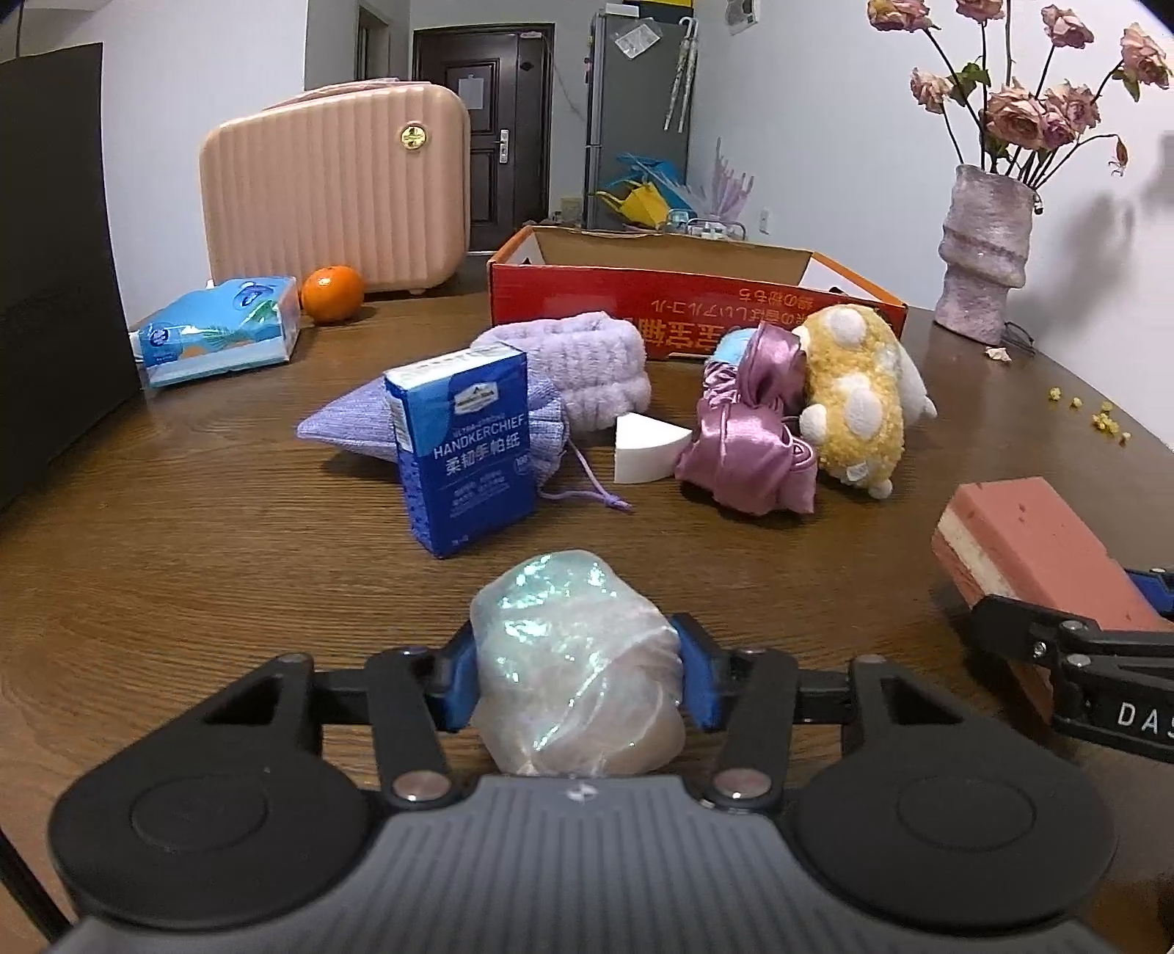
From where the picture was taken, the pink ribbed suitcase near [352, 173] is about 45 cm away.
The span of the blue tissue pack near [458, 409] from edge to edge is 5 cm.
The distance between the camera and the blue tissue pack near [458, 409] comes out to 19 cm.
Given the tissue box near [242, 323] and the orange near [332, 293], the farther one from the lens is the orange.
